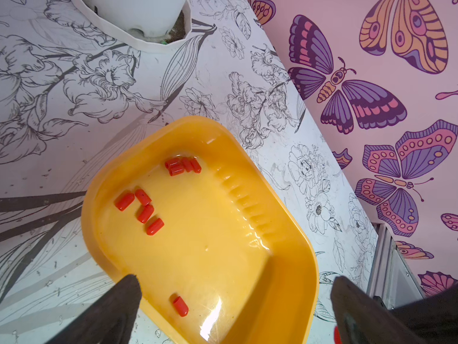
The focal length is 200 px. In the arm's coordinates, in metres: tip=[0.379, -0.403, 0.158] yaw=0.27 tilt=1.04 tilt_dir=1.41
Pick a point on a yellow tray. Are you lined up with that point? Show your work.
Yellow tray: at (208, 246)
Where the gripper would land if it went straight down: (154, 279)
Error right in the picture ≈ 0.058 m
Error up in the picture ≈ 0.033 m
Picture right, in the arm's axes = (cos(yaw), sin(yaw)) = (cos(0.27), sin(0.27)) = (0.964, 0.267)
Picture up, in the arm's axes = (-sin(yaw), cos(yaw)) = (-0.267, 0.964)
Move = error right × picture right + error up × picture up = 0.058 × (0.964, 0.267) + 0.033 × (-0.267, 0.964) = (0.047, 0.047) m
Target = tip + move = (0.379, -0.403) + (0.047, 0.047) = (0.426, -0.356) m
Length of the move = √(0.047² + 0.047²) = 0.066 m
Lined up (within 0.02 m)? 0.066 ≥ 0.02, so no
